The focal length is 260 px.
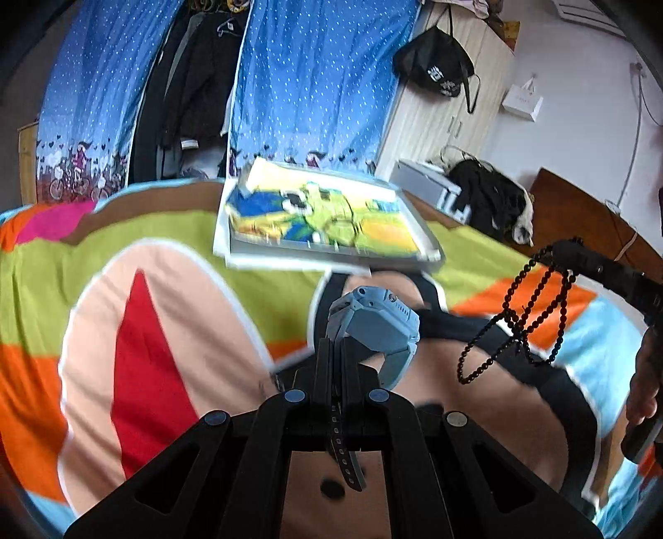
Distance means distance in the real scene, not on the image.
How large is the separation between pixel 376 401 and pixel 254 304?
24.2 cm

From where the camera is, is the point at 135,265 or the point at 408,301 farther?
the point at 408,301

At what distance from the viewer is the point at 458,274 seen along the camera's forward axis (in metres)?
0.445

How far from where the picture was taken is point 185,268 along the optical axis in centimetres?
27.5

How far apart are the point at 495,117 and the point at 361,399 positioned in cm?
176.7

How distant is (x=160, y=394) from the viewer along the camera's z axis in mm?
191

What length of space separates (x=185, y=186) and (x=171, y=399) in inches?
15.23

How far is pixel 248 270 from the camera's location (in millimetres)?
310

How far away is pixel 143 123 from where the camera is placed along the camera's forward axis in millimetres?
624

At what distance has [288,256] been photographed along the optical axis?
0.333 meters

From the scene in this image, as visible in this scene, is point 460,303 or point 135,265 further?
point 460,303

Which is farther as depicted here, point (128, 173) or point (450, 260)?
point (128, 173)

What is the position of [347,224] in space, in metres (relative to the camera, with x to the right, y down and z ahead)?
(0.025, -0.097, 0.444)

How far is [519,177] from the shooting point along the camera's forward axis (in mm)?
1074

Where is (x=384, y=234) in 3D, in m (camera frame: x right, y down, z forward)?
(0.095, -0.083, 0.459)

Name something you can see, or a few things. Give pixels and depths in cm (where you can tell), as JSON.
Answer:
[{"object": "light blue watch", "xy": [374, 323], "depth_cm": 13.3}, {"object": "bright cartoon-patterned cover", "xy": [166, 257], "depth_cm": 27.1}, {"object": "beads", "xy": [517, 319]}]

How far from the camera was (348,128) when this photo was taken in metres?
0.892

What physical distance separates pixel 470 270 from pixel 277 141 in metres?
0.859
